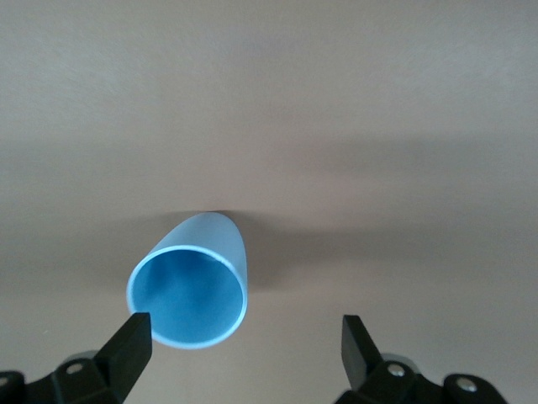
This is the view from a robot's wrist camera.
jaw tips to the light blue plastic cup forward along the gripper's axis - 0.120 meters.
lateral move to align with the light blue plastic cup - 0.060 meters to the left.
